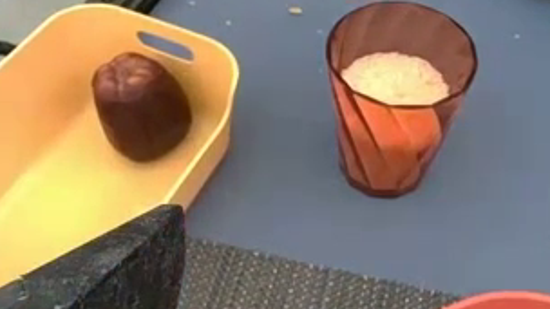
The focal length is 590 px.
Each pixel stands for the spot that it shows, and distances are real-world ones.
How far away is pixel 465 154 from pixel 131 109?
23.7 centimetres

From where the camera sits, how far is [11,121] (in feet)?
1.318

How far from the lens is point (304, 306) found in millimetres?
363

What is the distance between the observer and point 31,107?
16.25 inches

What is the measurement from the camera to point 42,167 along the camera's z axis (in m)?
0.428

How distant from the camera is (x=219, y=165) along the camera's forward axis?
429 millimetres

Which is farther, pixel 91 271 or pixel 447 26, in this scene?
pixel 447 26

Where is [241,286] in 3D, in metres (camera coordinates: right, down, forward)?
(-0.020, 0.082, 0.373)

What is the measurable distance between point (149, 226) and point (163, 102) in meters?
0.305

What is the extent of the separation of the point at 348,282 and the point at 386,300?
2.6 cm

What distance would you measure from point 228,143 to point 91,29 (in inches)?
4.97

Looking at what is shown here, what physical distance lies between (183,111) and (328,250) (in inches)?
5.39

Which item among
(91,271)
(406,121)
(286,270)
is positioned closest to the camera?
(91,271)

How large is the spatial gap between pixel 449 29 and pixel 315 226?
15.5cm

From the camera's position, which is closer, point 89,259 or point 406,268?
point 89,259

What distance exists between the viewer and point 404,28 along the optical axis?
1.206 ft

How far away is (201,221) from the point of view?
40.2 cm

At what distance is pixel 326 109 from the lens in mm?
453

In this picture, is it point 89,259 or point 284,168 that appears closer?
point 89,259

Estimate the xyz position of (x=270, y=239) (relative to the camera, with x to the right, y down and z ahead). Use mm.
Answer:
(-2, 56, 391)

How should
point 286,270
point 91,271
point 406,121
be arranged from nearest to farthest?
point 91,271
point 406,121
point 286,270

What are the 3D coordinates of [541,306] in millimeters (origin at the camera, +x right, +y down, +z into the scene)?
(135, 77, 286)

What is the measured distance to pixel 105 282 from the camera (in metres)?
0.076
